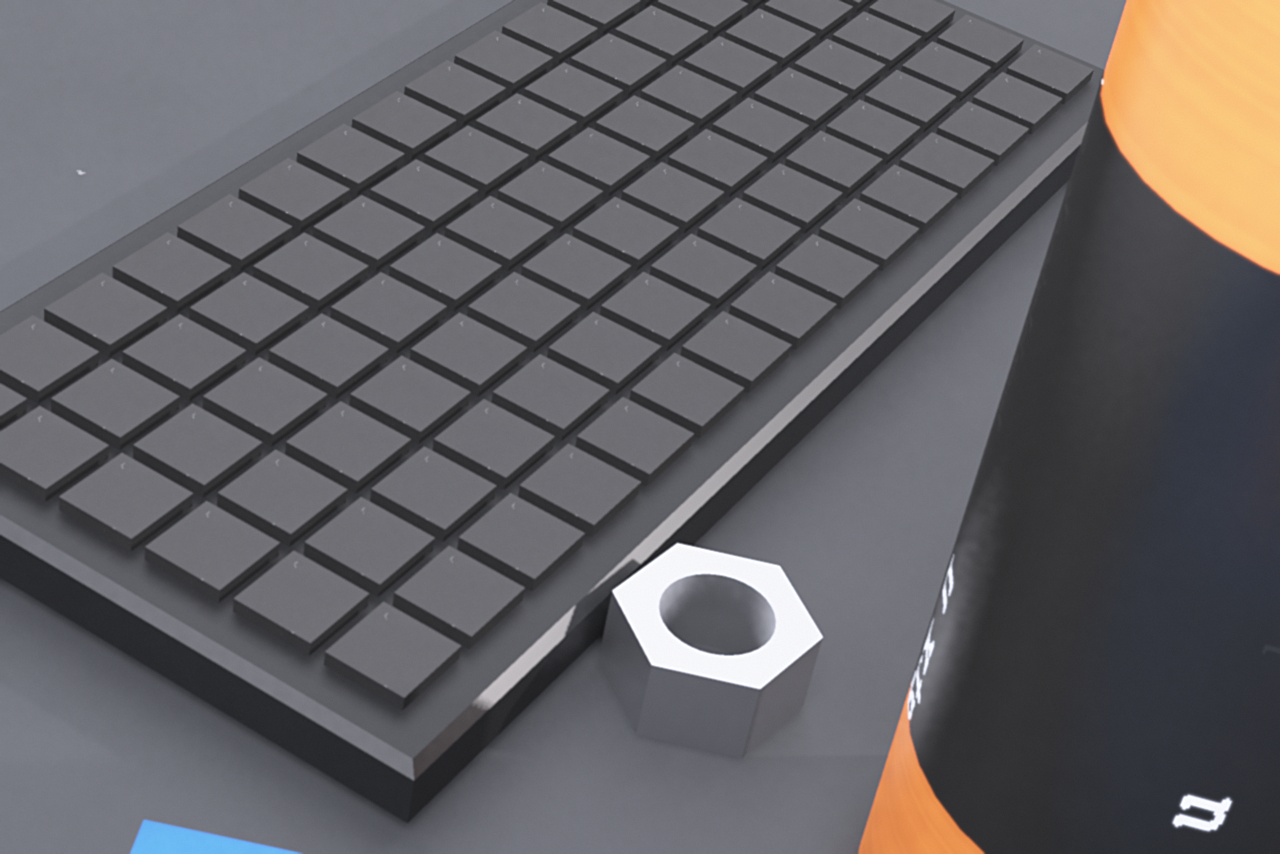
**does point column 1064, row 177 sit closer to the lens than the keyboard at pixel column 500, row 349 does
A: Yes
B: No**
B: No

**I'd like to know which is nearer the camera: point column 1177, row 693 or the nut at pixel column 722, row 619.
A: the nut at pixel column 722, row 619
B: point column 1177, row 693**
B: point column 1177, row 693

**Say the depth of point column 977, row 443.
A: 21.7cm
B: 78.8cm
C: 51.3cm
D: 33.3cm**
C: 51.3cm

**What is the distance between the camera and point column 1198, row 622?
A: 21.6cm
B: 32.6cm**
B: 32.6cm

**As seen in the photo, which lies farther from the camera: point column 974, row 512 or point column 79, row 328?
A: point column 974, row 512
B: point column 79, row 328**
B: point column 79, row 328

